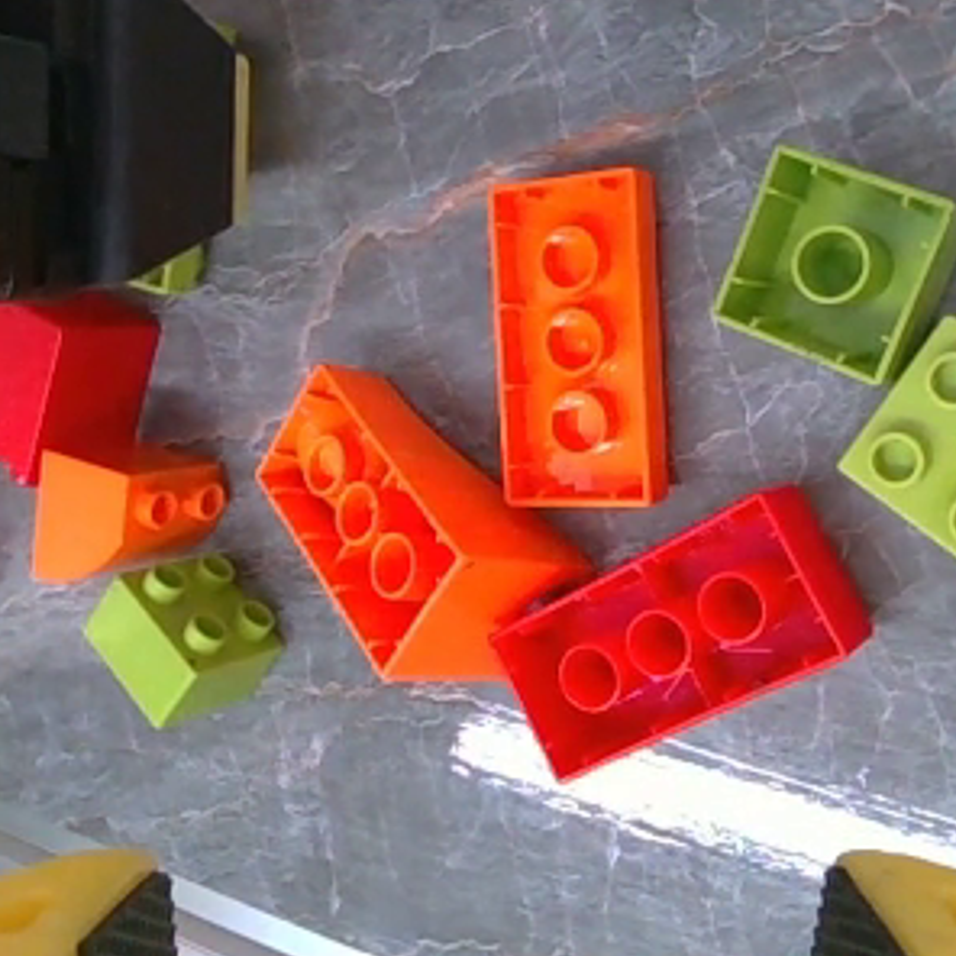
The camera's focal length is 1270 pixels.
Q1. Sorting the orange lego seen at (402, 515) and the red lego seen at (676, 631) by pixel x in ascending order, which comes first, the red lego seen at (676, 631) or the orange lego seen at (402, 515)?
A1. the orange lego

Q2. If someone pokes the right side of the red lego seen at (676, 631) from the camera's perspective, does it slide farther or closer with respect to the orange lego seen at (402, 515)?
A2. closer

